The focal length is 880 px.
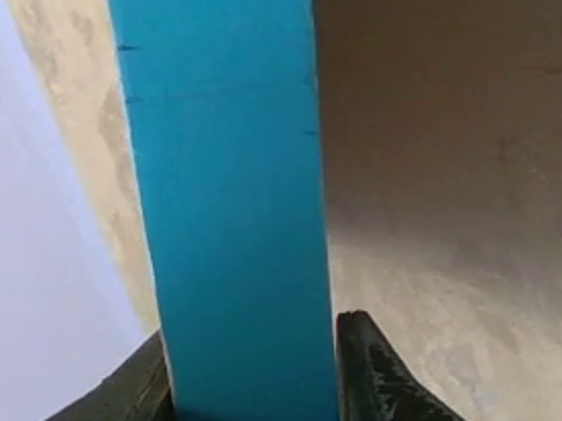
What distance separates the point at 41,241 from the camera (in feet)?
2.155

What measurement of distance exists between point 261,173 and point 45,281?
589mm

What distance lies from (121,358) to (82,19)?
0.264 m

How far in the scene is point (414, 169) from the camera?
13.53 inches

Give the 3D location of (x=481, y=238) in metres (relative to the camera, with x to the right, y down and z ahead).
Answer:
(0.076, 0.011, 0.328)

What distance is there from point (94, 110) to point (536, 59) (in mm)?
368

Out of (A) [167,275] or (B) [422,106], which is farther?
(B) [422,106]

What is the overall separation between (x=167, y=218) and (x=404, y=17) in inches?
9.48

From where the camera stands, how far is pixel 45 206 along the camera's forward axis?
2.171 ft

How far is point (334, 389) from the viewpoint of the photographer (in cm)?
10.7

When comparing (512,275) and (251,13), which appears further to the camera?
(512,275)

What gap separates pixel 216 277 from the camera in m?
0.098

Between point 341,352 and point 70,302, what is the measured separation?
555mm

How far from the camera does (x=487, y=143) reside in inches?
12.08

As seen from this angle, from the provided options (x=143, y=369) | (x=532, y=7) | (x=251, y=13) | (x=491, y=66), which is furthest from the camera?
(x=491, y=66)

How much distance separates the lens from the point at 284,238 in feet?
0.318

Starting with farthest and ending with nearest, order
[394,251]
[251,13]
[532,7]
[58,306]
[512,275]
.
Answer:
[58,306], [394,251], [512,275], [532,7], [251,13]

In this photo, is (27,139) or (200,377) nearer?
(200,377)

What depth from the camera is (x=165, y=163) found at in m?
0.091

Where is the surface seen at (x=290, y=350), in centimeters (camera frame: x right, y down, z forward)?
(0.1, 1.6, 10.3)

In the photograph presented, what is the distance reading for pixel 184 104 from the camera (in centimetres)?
8.9

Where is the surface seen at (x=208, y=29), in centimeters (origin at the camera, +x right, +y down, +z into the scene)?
(-0.7, -1.8, 8.6)

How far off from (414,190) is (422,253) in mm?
28
